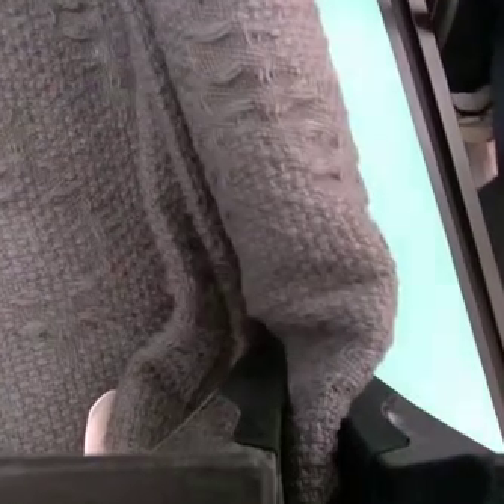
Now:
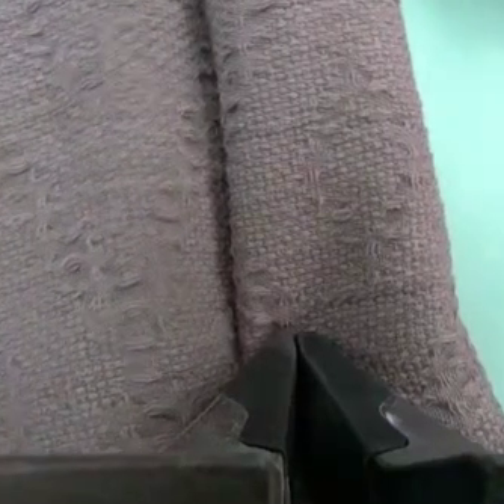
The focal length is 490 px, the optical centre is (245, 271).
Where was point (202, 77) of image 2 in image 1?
out of view
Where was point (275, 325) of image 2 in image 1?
moved
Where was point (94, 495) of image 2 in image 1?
on the gripper
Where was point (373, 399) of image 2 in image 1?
on the gripper
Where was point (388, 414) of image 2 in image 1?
on the gripper
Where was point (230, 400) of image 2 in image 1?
on the gripper
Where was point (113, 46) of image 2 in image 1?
out of view
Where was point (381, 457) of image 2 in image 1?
on the gripper
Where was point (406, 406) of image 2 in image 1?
on the gripper
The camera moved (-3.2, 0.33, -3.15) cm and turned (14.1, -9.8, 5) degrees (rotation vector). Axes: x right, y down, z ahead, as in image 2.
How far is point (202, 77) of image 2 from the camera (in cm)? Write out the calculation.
Match in image 1: out of view, so can't triangulate
Depth by eye ≈ 12.3 cm
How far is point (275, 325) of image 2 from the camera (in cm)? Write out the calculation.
Match in image 1: it moved, so can't triangulate
Depth by eye ≈ 10.6 cm
